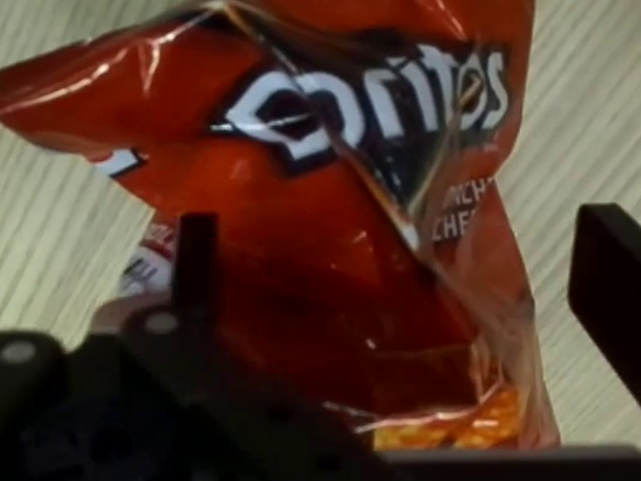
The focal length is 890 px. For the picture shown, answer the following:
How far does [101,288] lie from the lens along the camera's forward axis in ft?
0.827

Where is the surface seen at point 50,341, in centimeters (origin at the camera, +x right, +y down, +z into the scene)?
(-3.6, 1.3, 11.7)

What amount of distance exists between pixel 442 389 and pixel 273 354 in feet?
0.100

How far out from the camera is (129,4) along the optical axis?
210 mm

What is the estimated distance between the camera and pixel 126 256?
24.8 centimetres

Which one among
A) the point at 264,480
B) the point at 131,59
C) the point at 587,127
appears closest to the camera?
the point at 264,480

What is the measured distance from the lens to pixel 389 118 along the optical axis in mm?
156

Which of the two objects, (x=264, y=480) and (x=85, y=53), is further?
(x=85, y=53)

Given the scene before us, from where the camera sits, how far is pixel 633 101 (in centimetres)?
23.8

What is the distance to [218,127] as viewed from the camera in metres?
0.148

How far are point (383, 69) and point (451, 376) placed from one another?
0.181ft

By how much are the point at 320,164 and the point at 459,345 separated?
4.1cm

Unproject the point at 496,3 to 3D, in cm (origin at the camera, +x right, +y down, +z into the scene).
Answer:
(3.5, -4.8, 17.9)

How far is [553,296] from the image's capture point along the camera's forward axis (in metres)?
0.270

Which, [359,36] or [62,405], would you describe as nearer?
[62,405]

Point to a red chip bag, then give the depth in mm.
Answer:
(338, 162), 152 mm

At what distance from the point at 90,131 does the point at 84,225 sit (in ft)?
0.324

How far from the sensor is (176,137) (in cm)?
14.9
